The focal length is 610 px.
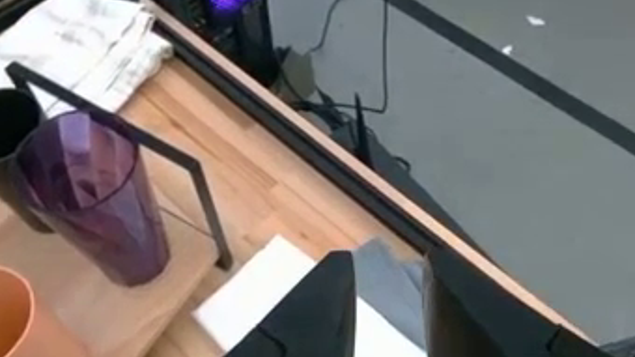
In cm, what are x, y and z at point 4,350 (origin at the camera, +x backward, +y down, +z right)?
(-46.3, 12.8, -23.4)

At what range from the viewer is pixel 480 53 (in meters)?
1.944

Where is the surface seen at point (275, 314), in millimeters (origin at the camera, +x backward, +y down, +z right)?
(-80, 18, -5)

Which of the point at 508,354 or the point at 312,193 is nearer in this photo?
the point at 508,354

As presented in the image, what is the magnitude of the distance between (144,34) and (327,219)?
32.6 cm

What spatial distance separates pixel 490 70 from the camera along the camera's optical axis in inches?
74.97

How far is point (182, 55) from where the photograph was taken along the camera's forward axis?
0.757m

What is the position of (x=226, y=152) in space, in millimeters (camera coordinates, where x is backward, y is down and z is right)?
(-683, -29, -100)

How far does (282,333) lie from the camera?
0.074 m

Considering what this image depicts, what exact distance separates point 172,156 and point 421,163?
131.3 centimetres

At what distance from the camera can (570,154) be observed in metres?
1.730

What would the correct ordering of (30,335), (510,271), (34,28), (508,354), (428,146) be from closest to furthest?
1. (508,354)
2. (30,335)
3. (34,28)
4. (510,271)
5. (428,146)

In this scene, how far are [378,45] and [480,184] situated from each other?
1.930 ft

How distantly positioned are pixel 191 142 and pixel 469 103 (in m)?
1.302

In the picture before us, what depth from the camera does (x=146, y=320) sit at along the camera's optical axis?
533mm

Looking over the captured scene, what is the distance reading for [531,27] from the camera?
79.01 inches

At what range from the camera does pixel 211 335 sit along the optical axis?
0.566m

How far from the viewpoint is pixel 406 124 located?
70.34 inches

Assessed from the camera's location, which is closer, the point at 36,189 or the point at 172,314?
the point at 36,189

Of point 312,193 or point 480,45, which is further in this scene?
point 480,45

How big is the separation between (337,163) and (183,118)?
190 mm

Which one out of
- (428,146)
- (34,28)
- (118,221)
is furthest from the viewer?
(428,146)

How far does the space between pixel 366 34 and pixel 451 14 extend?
30.5 centimetres
